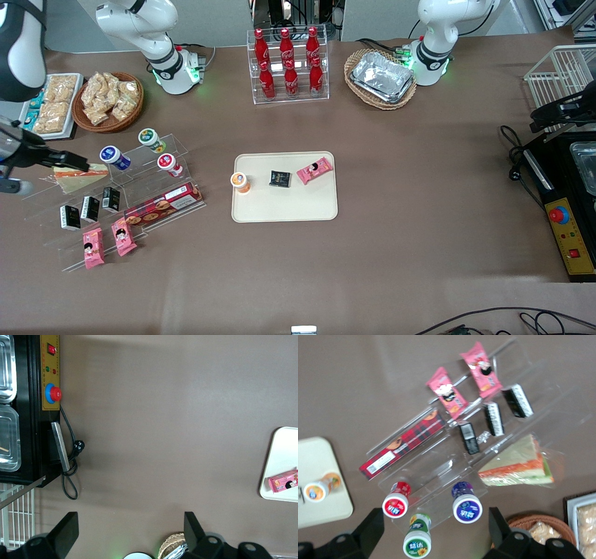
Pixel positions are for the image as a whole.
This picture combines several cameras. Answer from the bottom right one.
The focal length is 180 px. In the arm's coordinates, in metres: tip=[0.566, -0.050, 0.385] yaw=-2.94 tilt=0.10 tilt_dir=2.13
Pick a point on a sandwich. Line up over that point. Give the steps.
Sandwich: at (519, 466)
Going straight down, the gripper lands at: (441, 437)
Gap right in the picture ≈ 0.147 m
Gap up in the picture ≈ -0.027 m
Picture right, in the arm's axes = (cos(yaw), sin(yaw)) = (cos(-2.94), sin(-2.94)) = (-0.980, -0.200)
Picture up, in the arm's axes = (-sin(yaw), cos(yaw)) = (0.200, -0.980)
Move = gap right × picture right + gap up × picture up = 0.147 × (-0.980, -0.200) + (-0.027) × (0.200, -0.980) = (-0.149, -0.003) m
New position = tip + move = (0.566, -0.050) + (-0.149, -0.003) = (0.417, -0.053) m
Distance to move = √((-0.149)² + (-0.003)²) = 0.149 m
Lined up to begin with (within 0.02 m)? 0.149 ≥ 0.02, so no
